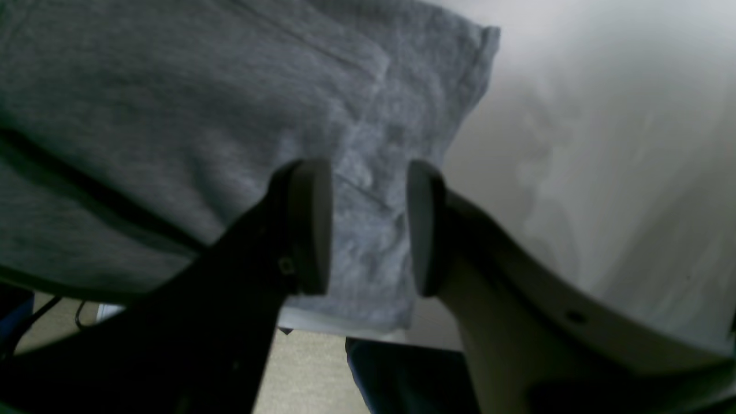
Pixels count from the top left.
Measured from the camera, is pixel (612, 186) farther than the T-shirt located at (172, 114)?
yes
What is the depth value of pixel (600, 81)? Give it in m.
It's roughly 0.261 m from the lens.
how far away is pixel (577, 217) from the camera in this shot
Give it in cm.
Estimated at 28.4 cm.
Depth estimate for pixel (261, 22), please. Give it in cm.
Around 16.6 cm.
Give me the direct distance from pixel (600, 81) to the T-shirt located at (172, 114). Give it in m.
It's about 0.315 m.
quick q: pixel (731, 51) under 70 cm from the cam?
yes
